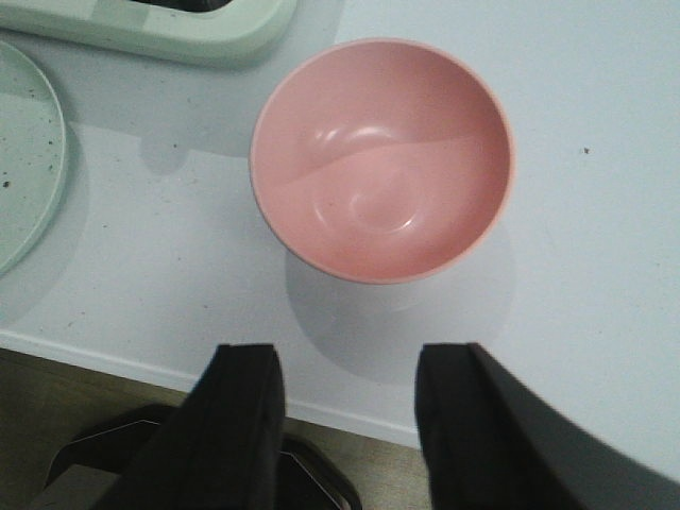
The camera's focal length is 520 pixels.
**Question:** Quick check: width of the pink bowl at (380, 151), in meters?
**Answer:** around 0.135 m

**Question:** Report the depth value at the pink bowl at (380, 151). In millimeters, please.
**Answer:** around 317 mm

